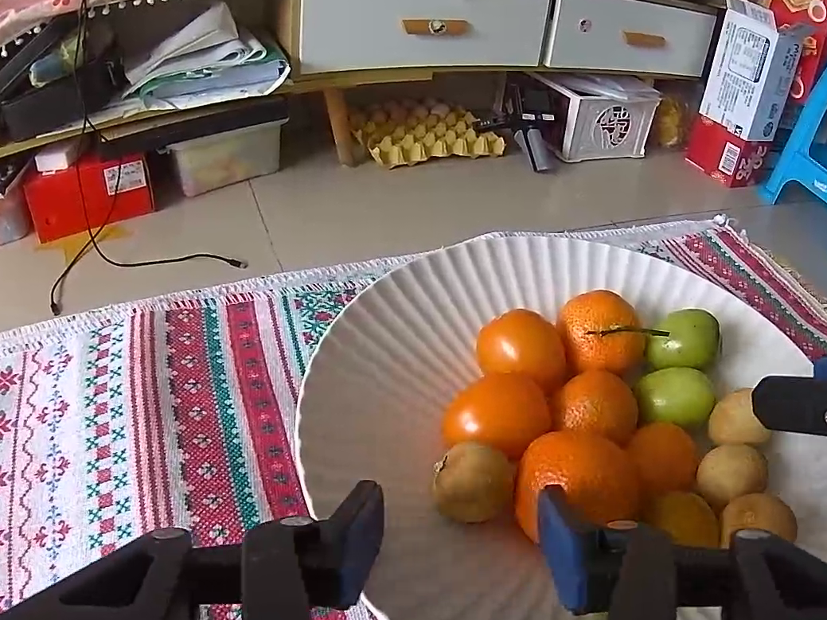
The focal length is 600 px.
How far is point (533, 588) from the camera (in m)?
0.174
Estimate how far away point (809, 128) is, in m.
1.117
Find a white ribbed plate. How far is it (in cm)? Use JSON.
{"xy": [470, 594], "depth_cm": 16.3}
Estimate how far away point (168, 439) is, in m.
0.209
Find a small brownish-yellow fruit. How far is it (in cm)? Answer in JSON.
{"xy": [475, 475], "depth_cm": 18.1}
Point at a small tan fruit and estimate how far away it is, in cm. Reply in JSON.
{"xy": [758, 511], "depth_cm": 16.7}
